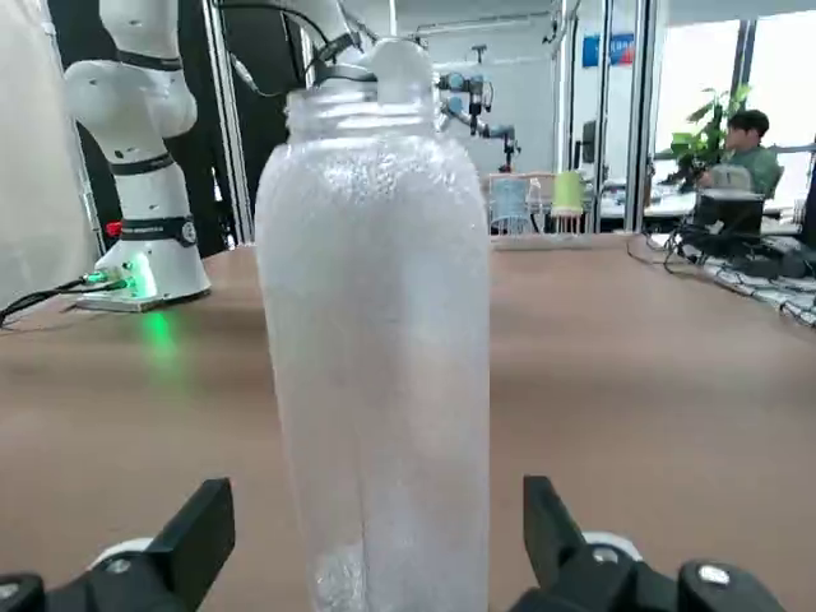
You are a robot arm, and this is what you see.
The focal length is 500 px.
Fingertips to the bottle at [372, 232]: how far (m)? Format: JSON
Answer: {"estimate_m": 0.078}
